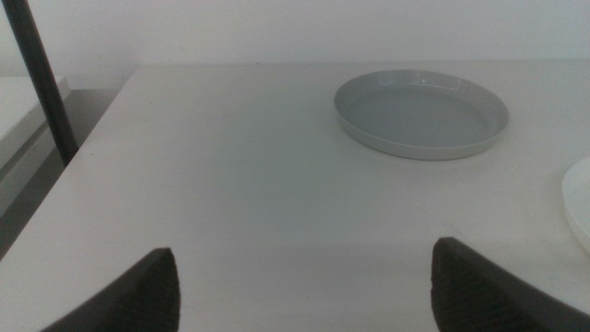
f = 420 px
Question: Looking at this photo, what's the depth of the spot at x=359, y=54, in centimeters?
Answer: That's 61 cm.

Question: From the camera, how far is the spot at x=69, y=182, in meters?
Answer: Close to 0.38 m.

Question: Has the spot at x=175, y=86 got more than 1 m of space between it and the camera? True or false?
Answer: false

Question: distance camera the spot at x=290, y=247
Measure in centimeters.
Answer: Around 31 cm.

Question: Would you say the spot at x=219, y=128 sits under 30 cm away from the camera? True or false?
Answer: false

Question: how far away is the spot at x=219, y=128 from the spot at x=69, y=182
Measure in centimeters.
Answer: About 16 cm apart.

